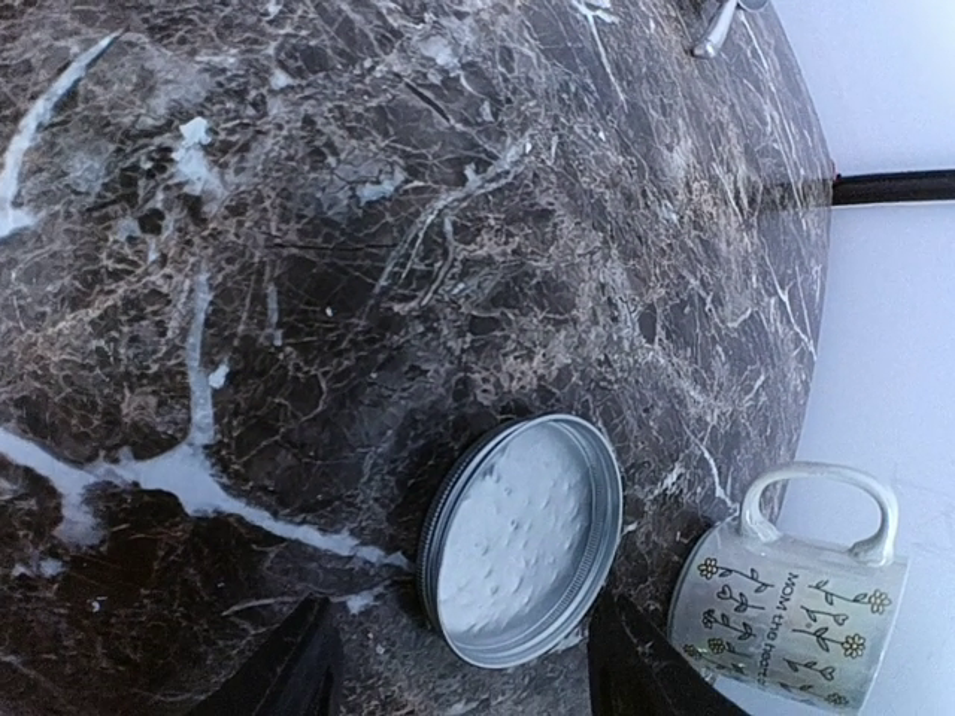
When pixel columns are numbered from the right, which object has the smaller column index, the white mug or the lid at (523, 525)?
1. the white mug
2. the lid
1.
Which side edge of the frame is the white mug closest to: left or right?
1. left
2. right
2.
